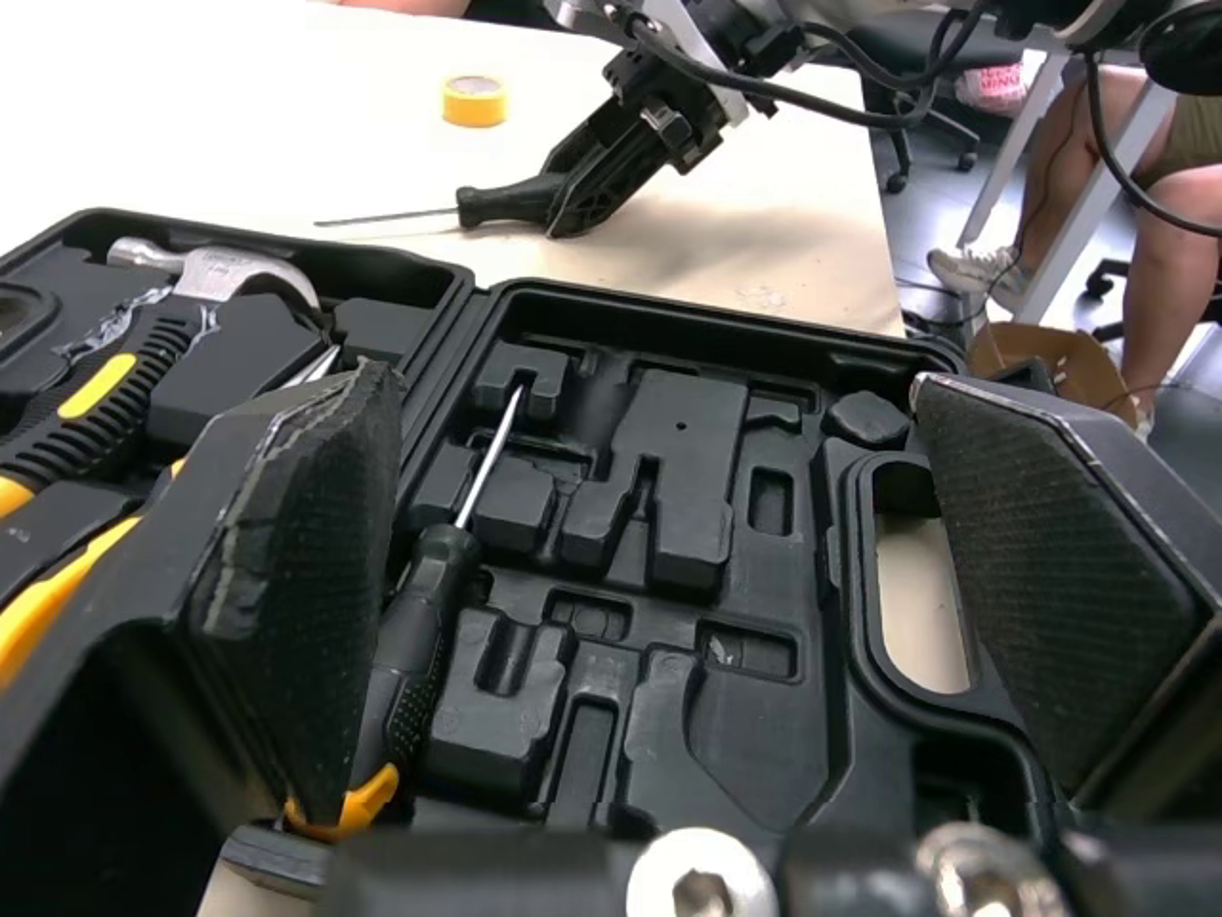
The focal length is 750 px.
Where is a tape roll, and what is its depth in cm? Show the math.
Position in the image: (472, 100)
Endpoints: (443, 101), (506, 101)
Size in the image = 506 − 443 = 63 px
Physical size ≈ 4.1 cm
Distance from the camera = focal length × physical size ÷ size in the image = 750 × 4.1 ÷ 63 = 48.8 cm
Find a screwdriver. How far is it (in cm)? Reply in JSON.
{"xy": [413, 635], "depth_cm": 19.0}
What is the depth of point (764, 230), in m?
0.423
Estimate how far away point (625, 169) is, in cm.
37.1
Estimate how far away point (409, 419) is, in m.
0.247
